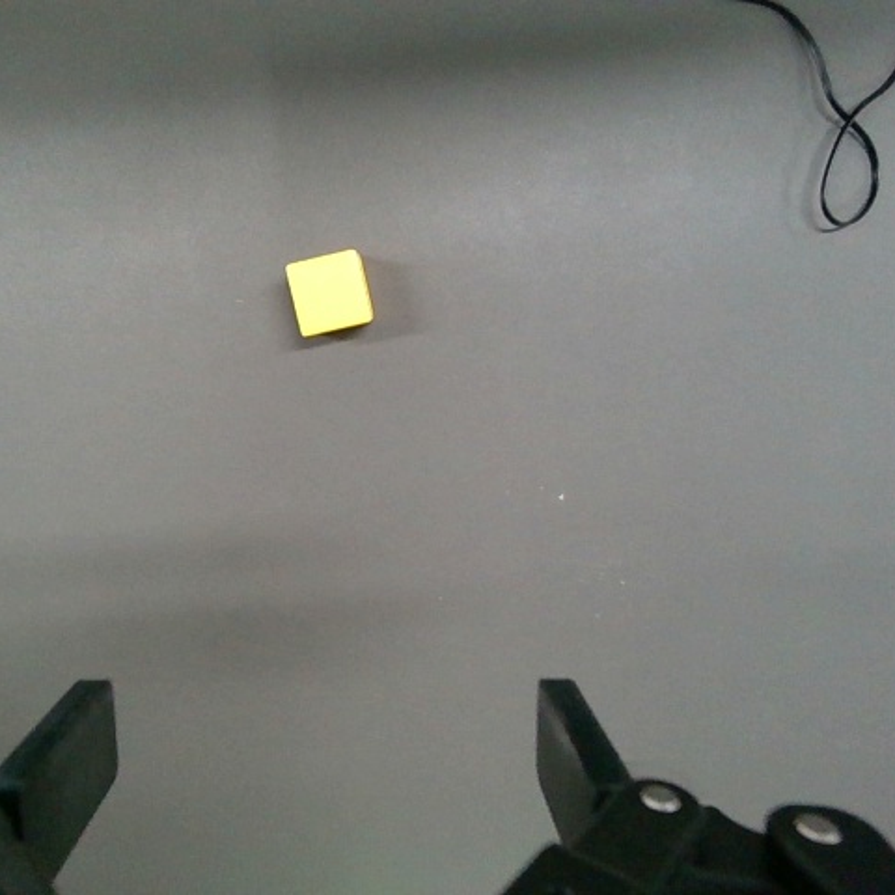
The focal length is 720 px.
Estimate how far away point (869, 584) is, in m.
0.56
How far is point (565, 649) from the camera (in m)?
0.58
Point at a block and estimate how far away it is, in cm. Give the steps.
Pixel: (330, 297)
Edge pixels: (292, 302), (367, 284)
Size in pixels = √((367 − 292)² + (302 − 284)²) = 77 px
Real size ≈ 5.2 cm
Depth = focal length × real size / size in pixels = 720 × 5.2 / 77 = 48.6 cm
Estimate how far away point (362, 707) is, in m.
0.59
